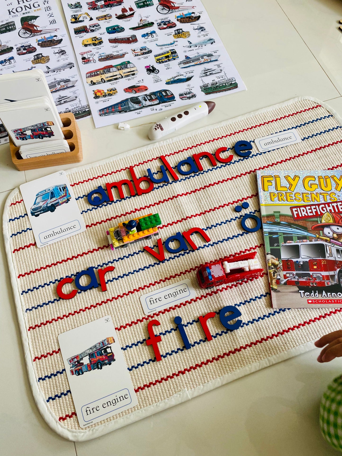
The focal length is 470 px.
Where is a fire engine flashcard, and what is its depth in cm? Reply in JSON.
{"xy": [96, 371], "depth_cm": 69.6}
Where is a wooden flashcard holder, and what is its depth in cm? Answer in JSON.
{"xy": [55, 158], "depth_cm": 82.6}
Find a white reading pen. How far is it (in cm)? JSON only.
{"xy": [180, 120], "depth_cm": 85.6}
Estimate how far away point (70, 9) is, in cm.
99.5
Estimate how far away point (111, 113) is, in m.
0.887
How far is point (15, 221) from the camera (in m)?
0.801
